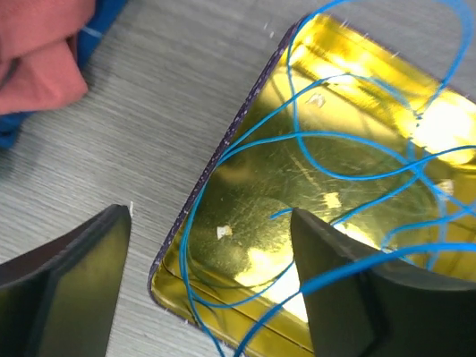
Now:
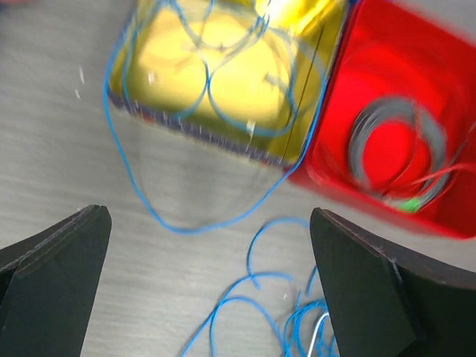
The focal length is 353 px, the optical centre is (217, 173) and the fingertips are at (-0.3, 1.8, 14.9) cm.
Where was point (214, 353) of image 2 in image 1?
out of view
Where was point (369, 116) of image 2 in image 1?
out of view
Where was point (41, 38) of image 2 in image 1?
[86, 150]
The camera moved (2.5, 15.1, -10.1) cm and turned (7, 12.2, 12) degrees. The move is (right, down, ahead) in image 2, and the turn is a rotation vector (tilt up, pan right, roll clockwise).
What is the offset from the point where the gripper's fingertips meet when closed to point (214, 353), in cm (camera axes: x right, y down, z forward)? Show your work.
Match in image 1: out of view, so can't triangulate
Estimated depth: about 31.4 cm
Right of the camera: about -0.3 cm
Down from the camera: about 16.2 cm
From the fingertips = (right, down, depth) - fingertips = (-0.3, 16.2, 31.4) - (-0.3, 1.8, 14.9) = (0.0, 14.4, 16.5) cm
Would the fingertips close on that exact spot? no
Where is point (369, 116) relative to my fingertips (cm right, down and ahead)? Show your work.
Match in image 1: out of view, so can't triangulate
Estimated depth: about 35.4 cm
Right of the camera: about 15.4 cm
Down from the camera: about -5.8 cm
From the fingertips = (right, down, depth) - fingertips = (15.4, -5.8, 35.4) - (-0.3, 1.8, 14.9) = (15.7, -7.6, 20.5) cm
Would the fingertips close on that exact spot? no
